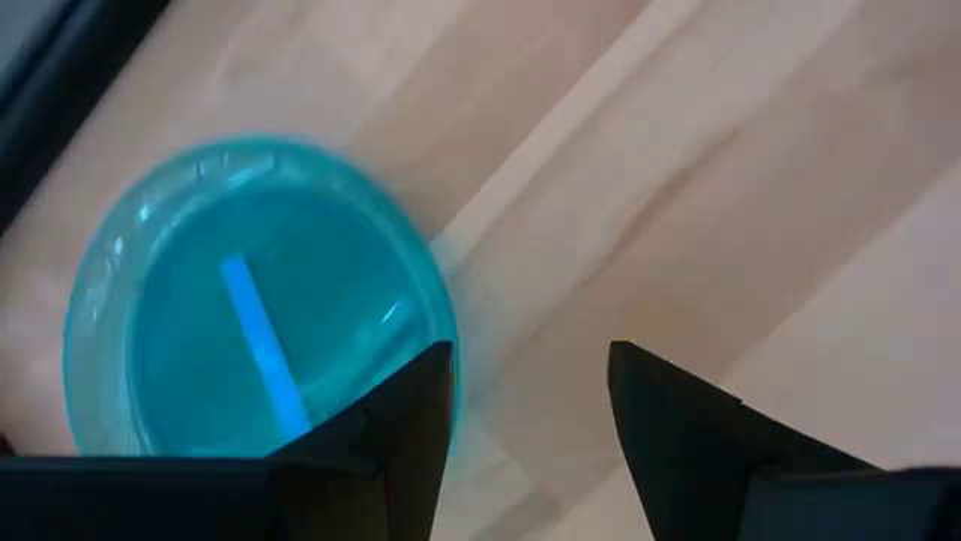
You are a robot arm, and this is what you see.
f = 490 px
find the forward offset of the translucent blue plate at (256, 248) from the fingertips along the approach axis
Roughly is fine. 8 cm
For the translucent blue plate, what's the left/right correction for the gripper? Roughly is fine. 10 cm to the left
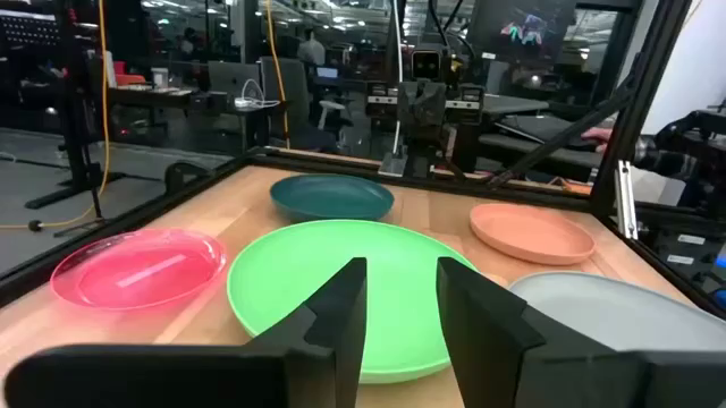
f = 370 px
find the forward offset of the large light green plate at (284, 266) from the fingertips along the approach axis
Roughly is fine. 26 cm
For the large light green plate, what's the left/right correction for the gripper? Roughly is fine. 10 cm to the left
